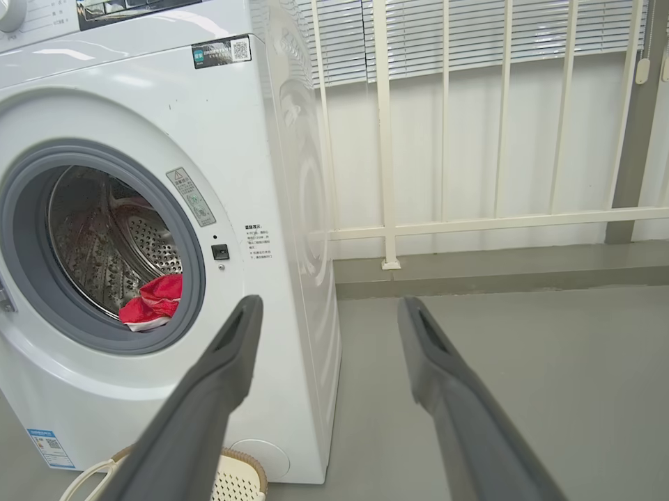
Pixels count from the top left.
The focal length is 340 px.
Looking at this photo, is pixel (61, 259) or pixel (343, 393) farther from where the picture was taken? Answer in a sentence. Given pixel (61, 259) and pixel (343, 393), the farther one from the lens is pixel (343, 393).
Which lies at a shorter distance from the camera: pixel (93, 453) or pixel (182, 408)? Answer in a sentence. When pixel (93, 453) and pixel (182, 408) are compared by distance to the camera, the closer is pixel (182, 408).
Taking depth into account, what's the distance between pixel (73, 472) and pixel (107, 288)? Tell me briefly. The distance of pixel (73, 472) from pixel (107, 288) is about 383 millimeters.
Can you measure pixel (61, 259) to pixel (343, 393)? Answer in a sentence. A string stretched from pixel (61, 259) to pixel (343, 393) would measure 653 millimeters.
